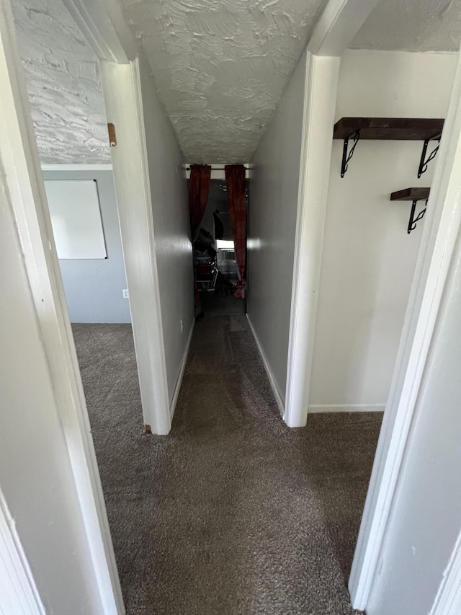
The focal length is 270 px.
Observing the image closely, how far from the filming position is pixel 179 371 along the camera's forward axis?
226cm

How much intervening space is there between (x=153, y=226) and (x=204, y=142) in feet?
5.06

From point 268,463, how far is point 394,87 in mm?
2080

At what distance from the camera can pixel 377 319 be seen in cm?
172

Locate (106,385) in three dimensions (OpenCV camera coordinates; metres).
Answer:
(-1.05, 0.66, 2.28)

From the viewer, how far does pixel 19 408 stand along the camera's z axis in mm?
490

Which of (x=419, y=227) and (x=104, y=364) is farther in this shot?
(x=104, y=364)

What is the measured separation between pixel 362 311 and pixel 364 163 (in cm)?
85

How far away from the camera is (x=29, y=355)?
0.52 meters

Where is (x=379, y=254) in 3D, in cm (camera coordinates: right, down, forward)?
(88, -31, 160)

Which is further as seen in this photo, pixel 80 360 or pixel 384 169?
pixel 80 360

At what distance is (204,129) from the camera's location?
219cm

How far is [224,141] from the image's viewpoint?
250 centimetres

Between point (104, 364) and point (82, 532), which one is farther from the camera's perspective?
point (104, 364)

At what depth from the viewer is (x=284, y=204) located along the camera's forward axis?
1731 mm

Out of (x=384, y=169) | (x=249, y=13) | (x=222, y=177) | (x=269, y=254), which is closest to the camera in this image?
(x=249, y=13)

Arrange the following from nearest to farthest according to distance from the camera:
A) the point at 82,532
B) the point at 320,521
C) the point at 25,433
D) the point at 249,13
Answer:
the point at 25,433, the point at 82,532, the point at 249,13, the point at 320,521

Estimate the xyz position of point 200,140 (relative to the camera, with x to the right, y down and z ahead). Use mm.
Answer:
(-272, -1517, 2469)

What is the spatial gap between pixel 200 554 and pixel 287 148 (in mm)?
2080

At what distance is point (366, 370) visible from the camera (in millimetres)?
1821

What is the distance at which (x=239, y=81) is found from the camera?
1.47 meters

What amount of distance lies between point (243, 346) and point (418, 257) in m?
2.39

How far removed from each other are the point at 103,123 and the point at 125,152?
44.8 inches
